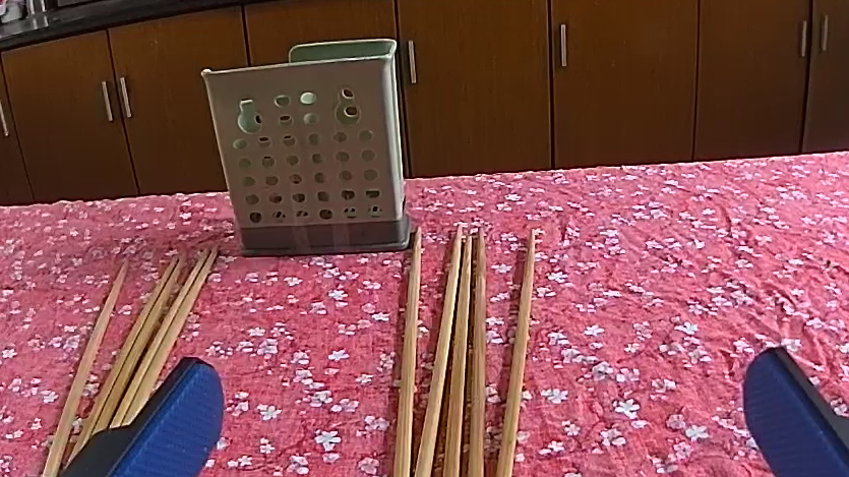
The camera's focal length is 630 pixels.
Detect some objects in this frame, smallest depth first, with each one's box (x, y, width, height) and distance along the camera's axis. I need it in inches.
1. wooden chopstick: [113, 248, 105, 178]; 11.7 in
2. wooden chopstick: [70, 253, 111, 207]; 12.2 in

